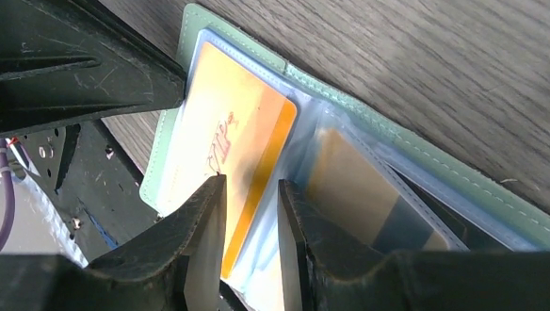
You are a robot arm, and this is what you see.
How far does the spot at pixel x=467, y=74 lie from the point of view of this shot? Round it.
11 cm

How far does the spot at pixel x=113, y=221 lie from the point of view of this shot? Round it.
25 cm

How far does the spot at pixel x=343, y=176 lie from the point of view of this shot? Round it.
13 cm

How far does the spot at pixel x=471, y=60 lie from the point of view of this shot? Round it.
11 cm

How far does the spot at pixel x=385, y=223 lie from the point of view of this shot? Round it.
13 cm

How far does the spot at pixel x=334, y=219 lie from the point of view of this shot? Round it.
14 cm

